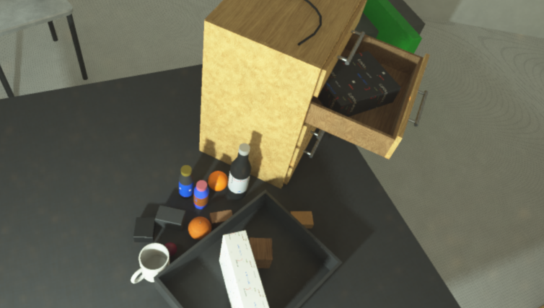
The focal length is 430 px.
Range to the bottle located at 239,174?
Looks like 4.0 feet.

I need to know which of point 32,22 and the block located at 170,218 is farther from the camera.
That would be point 32,22.

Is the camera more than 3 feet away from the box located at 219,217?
yes

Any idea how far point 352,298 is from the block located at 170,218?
1.8 feet

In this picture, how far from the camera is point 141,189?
I'd estimate 4.3 feet.

